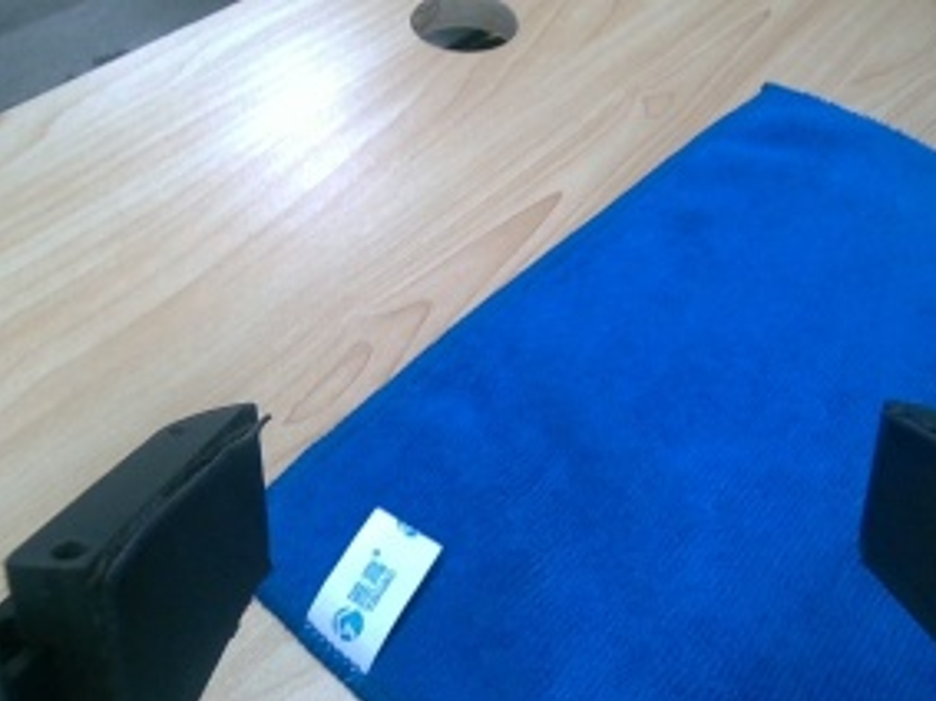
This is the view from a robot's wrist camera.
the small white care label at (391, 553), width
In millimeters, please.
20 millimeters
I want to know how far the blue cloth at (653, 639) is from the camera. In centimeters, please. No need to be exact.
18 centimeters
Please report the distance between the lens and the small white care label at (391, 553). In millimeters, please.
183 millimeters
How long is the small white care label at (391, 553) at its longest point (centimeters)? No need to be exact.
3 centimeters
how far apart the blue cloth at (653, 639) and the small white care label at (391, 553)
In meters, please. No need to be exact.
0.07 meters
